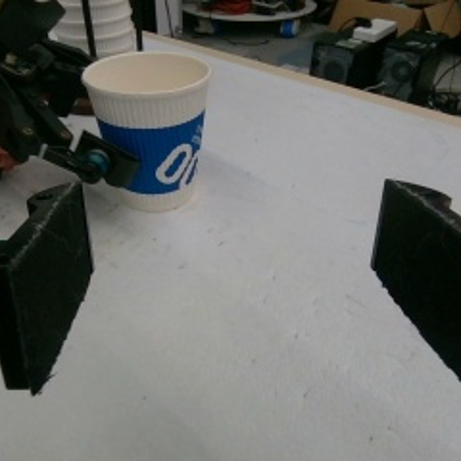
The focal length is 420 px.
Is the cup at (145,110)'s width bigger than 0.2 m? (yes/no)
no
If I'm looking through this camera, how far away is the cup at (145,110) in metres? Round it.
Depth: 0.24 m.
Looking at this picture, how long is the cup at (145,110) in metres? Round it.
Looks like 0.11 m.
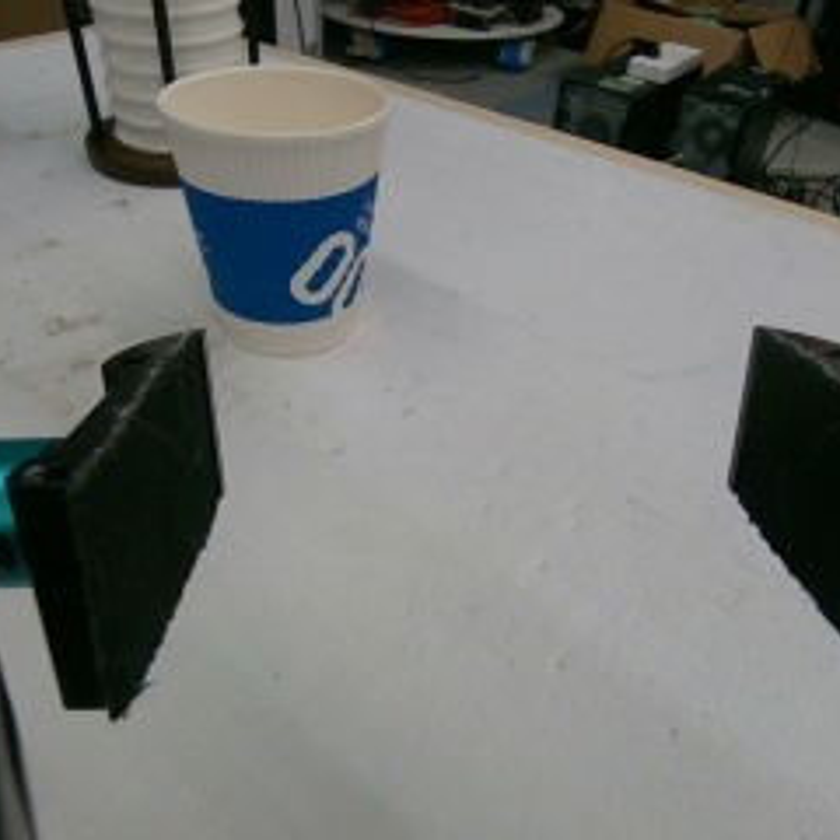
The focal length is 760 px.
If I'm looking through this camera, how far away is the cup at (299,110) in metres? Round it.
Depth: 0.29 m.
